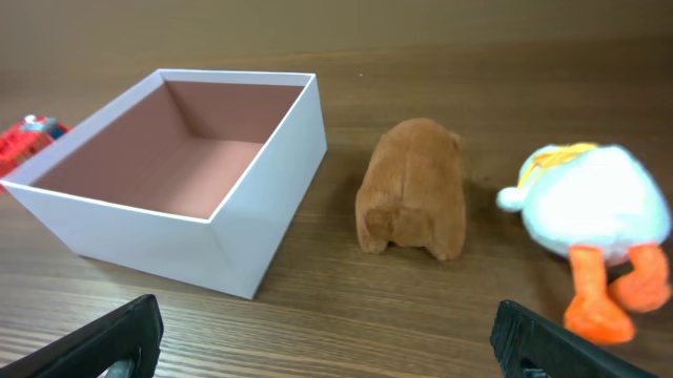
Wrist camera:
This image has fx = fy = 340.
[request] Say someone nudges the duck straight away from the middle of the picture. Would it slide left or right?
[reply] right
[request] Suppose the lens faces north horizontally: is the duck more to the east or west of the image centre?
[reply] east
